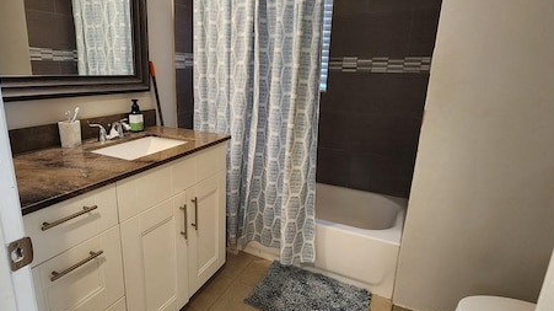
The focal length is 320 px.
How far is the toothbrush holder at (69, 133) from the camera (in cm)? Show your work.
Edge pixels: (69, 120), (69, 147)
Physical size ≈ 12.3 cm
Apparent size = 147 − 120 = 27 px
Distance from the camera = focal length × physical size / apparent size = 320 × 12.3 / 27 = 145.8 cm
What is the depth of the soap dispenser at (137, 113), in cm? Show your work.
Edge pixels: (134, 98), (136, 132)
Physical size ≈ 18.3 cm
Apparent size = √((136 − 134)² + (132 − 98)²) = 34 px
Distance from the camera = focal length × physical size / apparent size = 320 × 18.3 / 34 = 172.2 cm
